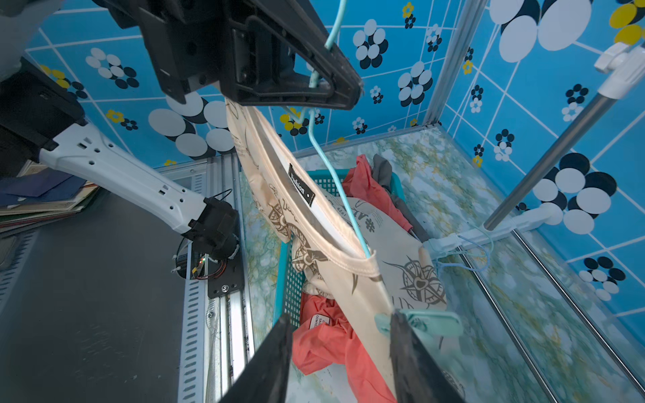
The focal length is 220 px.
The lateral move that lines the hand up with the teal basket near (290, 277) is 9 centimeters to the left.
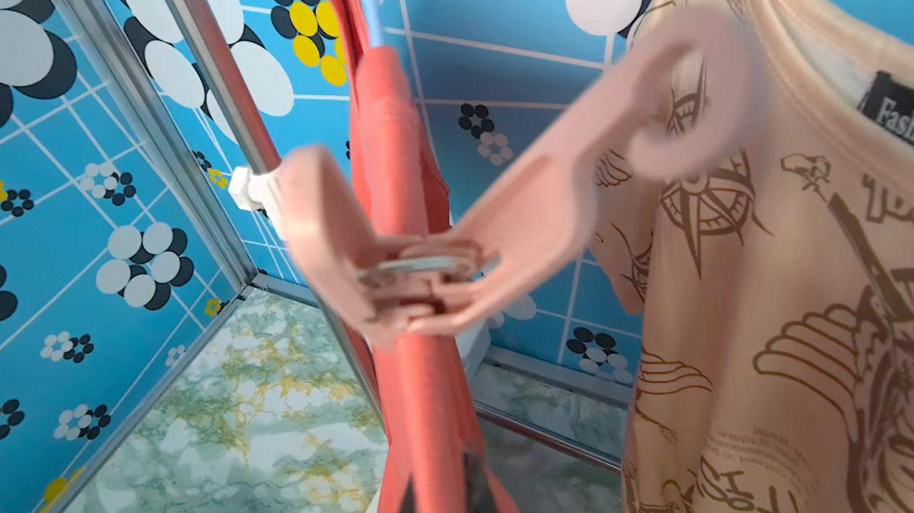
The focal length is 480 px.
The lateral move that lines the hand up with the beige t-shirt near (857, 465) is 15 centimeters to the right.
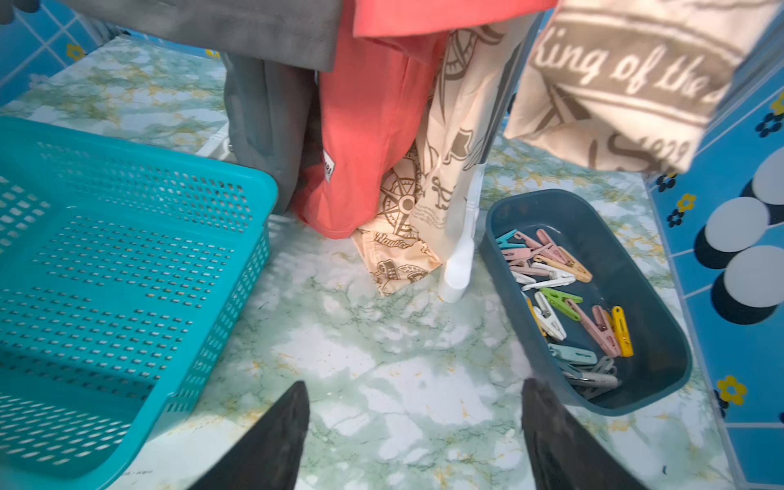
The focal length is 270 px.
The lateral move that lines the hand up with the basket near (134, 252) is 35 centimeters to the left.
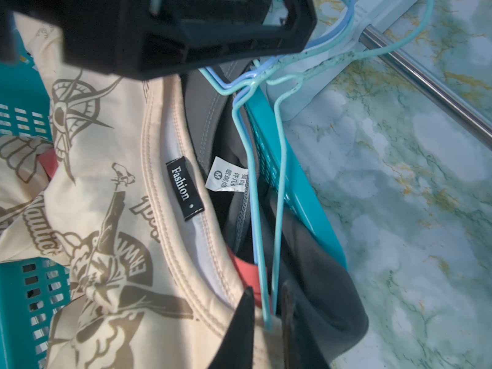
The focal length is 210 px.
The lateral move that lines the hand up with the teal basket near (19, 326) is 19 centimeters to the left.
